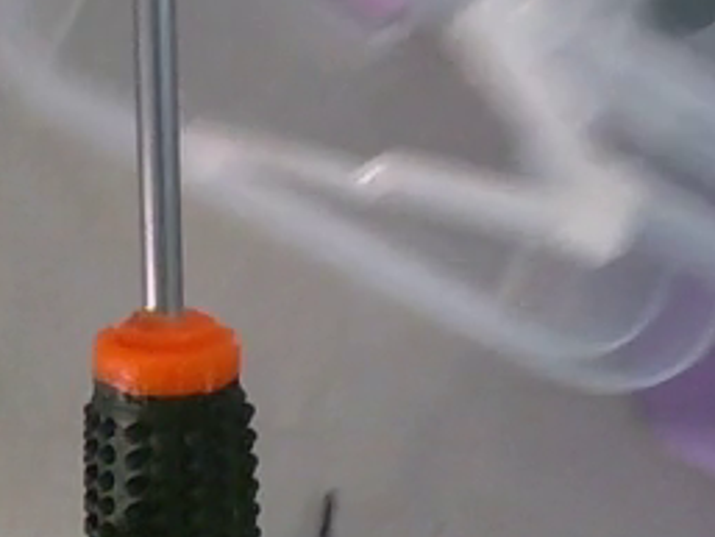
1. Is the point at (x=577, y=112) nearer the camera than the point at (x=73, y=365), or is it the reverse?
The point at (x=577, y=112).
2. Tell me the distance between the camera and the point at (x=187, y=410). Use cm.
8.3 cm.
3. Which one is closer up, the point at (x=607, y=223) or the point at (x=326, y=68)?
The point at (x=607, y=223).
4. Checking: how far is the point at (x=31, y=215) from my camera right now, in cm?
23.5 cm.
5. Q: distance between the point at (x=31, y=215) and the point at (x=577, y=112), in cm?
13.2 cm.
